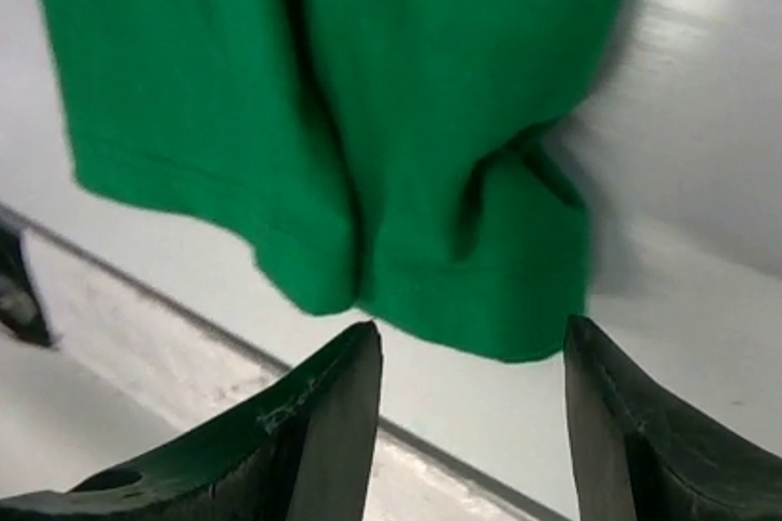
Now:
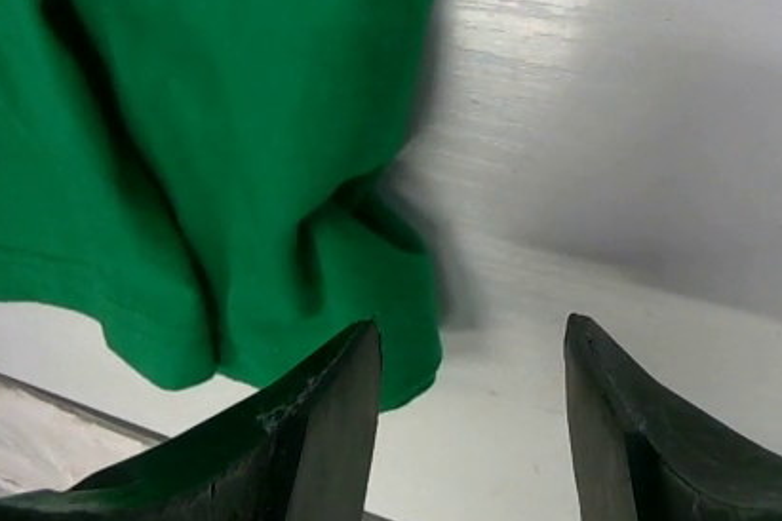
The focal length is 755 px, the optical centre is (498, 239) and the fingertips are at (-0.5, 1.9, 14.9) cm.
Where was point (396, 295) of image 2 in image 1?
[547, 249]
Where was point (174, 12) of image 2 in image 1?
out of view
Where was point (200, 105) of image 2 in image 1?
[387, 40]
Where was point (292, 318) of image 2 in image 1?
[441, 259]
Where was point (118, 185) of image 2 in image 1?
[297, 110]
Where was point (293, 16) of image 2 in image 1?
out of view
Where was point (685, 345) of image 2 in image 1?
out of view
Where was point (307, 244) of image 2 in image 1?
[478, 185]
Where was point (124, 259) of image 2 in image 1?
[287, 184]
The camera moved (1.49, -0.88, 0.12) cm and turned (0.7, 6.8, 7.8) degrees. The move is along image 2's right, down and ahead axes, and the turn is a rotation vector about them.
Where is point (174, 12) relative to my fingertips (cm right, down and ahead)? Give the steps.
Same point in image 1: out of view, so can't triangulate
Depth by eye ≈ 15.9 cm
Right of the camera = (x - centre x) · depth / focal length = (174 - 498) · 15.9 / 755 = -6.8 cm
Down from the camera = (y - centre y) · depth / focal length = (12 - 239) · 15.9 / 755 = -4.8 cm
From the fingertips = (right, down, depth) - fingertips = (-6.8, -4.8, 15.9) - (-0.5, 1.9, 14.9) = (-6.3, -6.7, 1.0) cm
Between the fingers? no
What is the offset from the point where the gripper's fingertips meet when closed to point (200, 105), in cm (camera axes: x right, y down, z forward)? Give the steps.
Same point in image 1: (387, 40)
Lens distortion: small
With the camera's turn undone = (387, 40) rotated by (-0.7, -6.8, -7.8) degrees = (268, 68)
Shift in x = 268 - 200 = 68 px
Pixels from centre = 268 - 498 = -230 px
Depth = (focal length · move right - pixels from centre · move ahead) / shift = (755 · 1.49 - (-230) · 0.12) / 68 = (1124.95 - (-27.6)) / 68 = 1152.55 / 68 = 16.9 cm
Right of the camera = (x - centre x) · depth / focal length = (200 - 498) · 16.9 / 755 = -6.7 cm
Down from the camera = (y - centre y) · depth / focal length = (105 - 239) · 16.9 / 755 = -3.0 cm
From the fingertips = (right, down, depth) - fingertips = (-6.7, -3.0, 16.9) - (-0.5, 1.9, 14.9) = (-6.2, -4.9, 2.0) cm
Between the fingers? no
